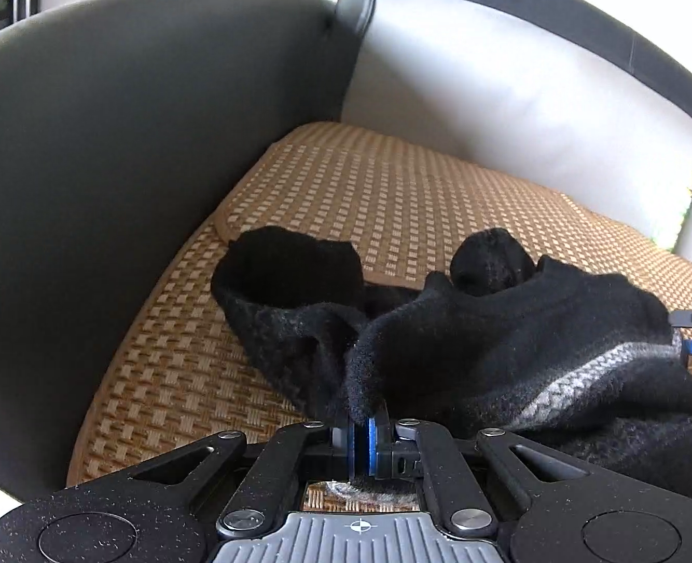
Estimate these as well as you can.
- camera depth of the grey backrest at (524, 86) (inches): 25
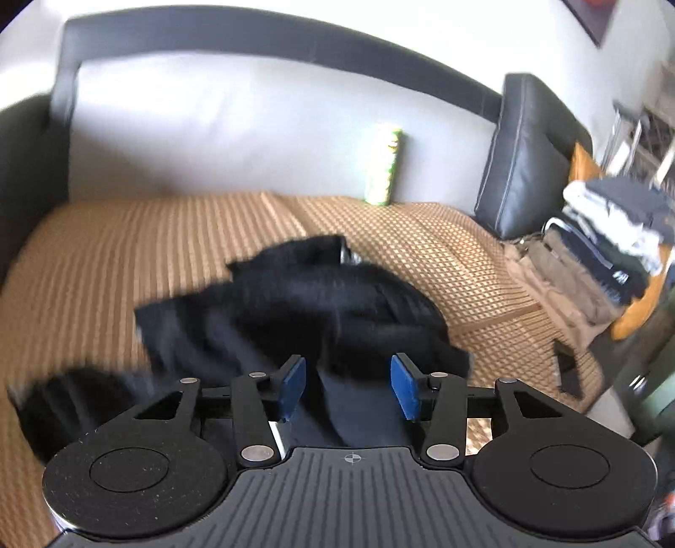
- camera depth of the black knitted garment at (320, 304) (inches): 15
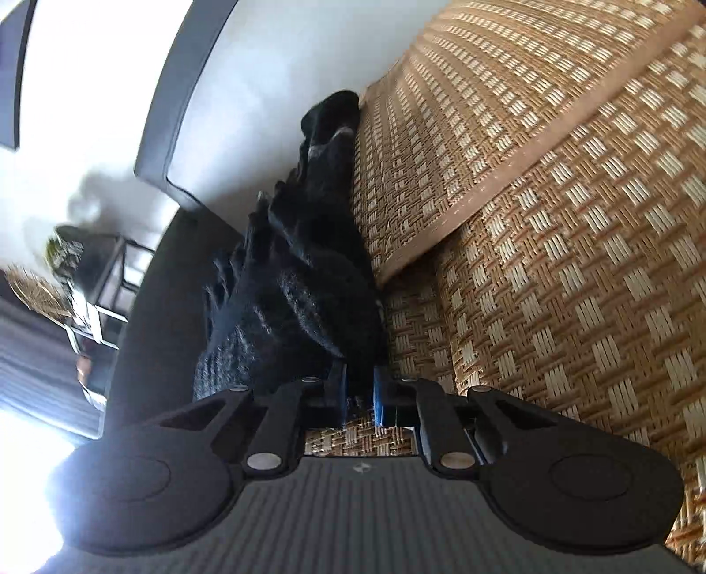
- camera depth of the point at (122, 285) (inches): 45
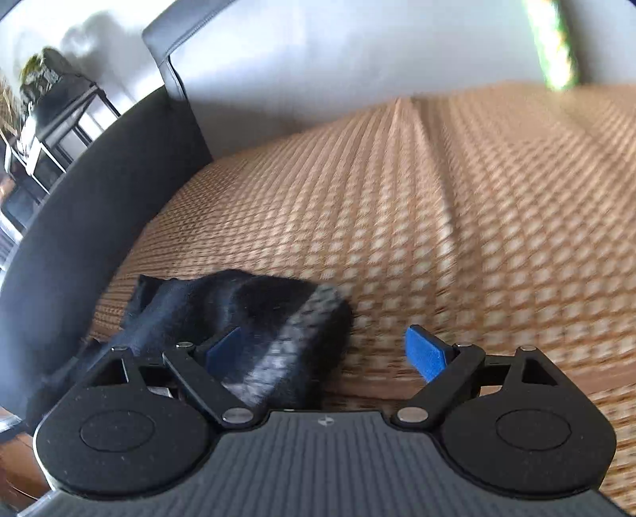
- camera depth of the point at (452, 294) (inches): 8
